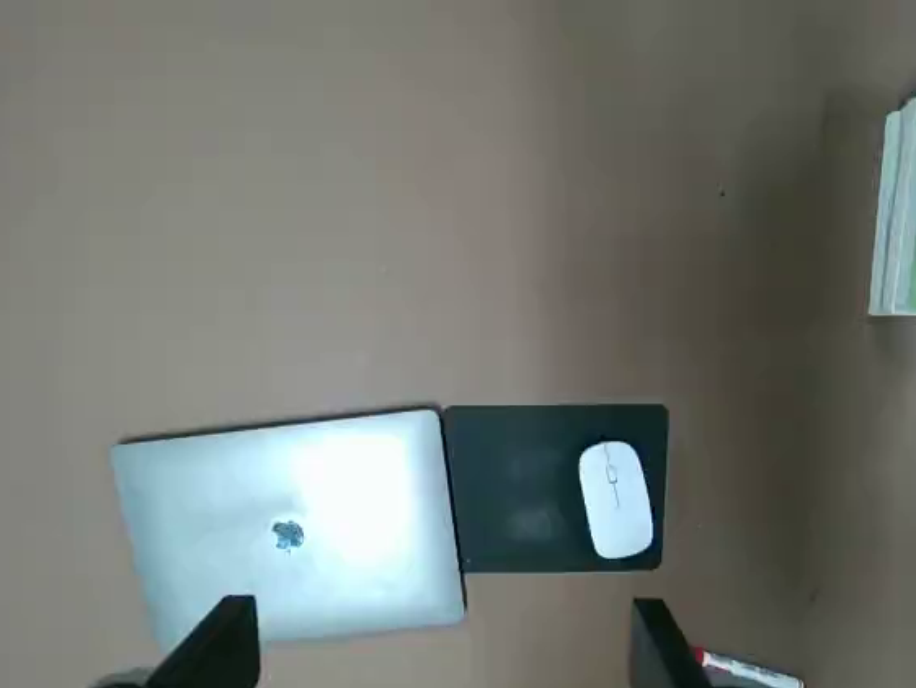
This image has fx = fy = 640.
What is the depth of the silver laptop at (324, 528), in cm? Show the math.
Physical size ~ 30.4 cm
Edge pixels: (133, 551), (451, 514)
Size in the image = sqrt((451 - 133)**2 + (551 - 514)**2) = 320 px
Depth = focal length * physical size / size in the image = 640 * 30.4 / 320 = 60.8 cm
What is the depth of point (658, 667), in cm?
11.3
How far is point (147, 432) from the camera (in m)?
0.584
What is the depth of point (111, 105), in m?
0.533
